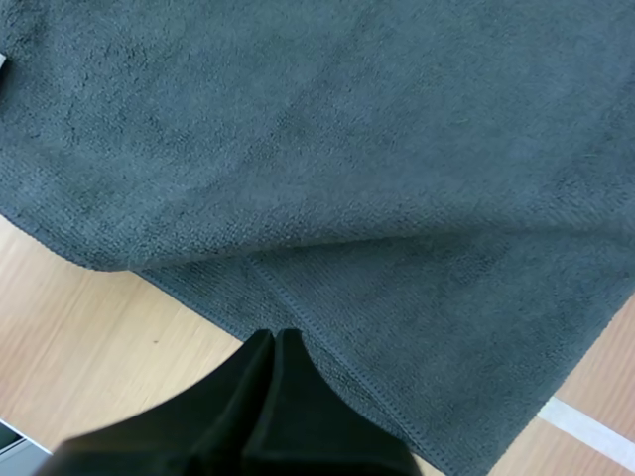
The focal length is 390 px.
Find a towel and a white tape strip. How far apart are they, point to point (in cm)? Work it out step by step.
Towel: pixel (347, 149), depth ≈ 19.1 cm
White tape strip: pixel (585, 421), depth ≈ 18.2 cm
Gap across the image ≈ 17.4 cm
Depth gap = 19.1 - 18.2 = 0.9 cm
Total distance = √(gap across the image² + depth gap²) = √(17.4² + 0.9²) = 17.4 cm
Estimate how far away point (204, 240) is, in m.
0.16
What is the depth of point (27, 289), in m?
0.20
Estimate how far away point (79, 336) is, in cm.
19.3
